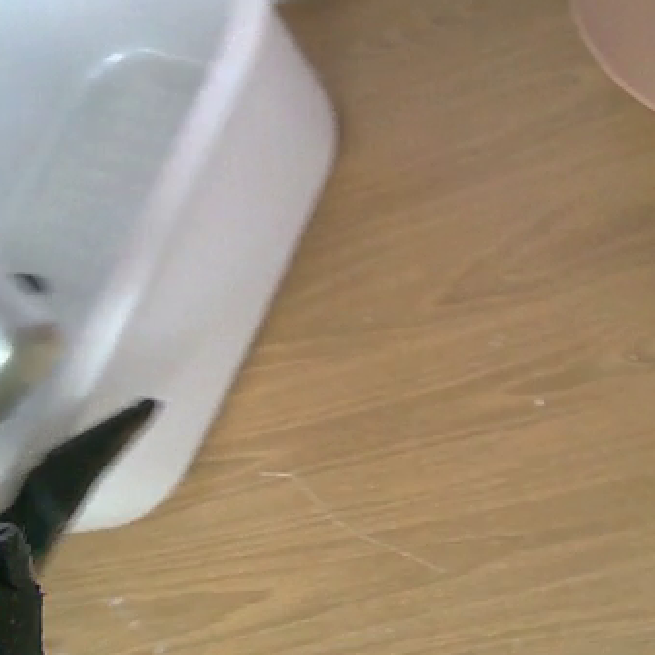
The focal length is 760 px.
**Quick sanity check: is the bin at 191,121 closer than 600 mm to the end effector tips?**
yes

